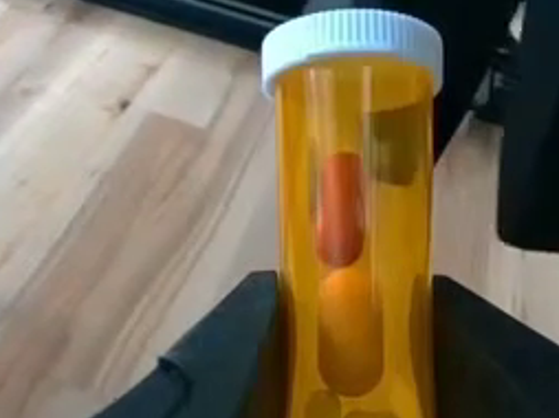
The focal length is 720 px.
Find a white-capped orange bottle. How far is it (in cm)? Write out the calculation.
Position in the image: (353, 60)
Endpoints: (280, 255), (428, 255)
Size in pixels = 428 - 280 = 148 px
True size: about 2.0 cm
Distance = focal length * true size / size in pixels = 720 * 2.0 / 148 = 9.7 cm
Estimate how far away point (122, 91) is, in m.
0.415
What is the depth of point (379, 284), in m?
0.091
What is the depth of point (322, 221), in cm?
9.3
